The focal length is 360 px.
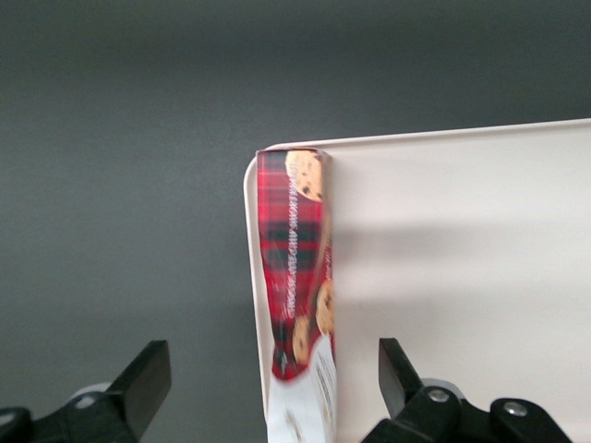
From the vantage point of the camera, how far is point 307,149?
21.7cm

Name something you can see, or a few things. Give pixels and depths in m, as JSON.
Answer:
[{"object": "tray", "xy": [463, 276], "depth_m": 0.292}, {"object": "box", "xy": [295, 258], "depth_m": 0.216}]

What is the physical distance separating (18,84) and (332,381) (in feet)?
1.153

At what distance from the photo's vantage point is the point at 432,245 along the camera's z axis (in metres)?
0.291

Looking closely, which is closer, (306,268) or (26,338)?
(306,268)

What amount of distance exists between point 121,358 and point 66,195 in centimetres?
15.1

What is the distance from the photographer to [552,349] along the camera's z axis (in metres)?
0.292

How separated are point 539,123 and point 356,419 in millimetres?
284

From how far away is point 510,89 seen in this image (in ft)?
0.903

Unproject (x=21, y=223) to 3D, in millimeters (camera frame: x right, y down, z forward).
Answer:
(-242, -2, 311)

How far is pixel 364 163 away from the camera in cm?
28.7

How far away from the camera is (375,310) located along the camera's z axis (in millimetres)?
299

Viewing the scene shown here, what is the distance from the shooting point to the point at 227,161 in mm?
295

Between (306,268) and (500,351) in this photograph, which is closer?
(306,268)

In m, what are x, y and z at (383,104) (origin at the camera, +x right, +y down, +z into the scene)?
(0.068, -0.096, 0.283)

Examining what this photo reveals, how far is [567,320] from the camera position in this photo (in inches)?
11.39

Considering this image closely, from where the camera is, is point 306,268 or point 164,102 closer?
point 306,268

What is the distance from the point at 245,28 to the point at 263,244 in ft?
0.600
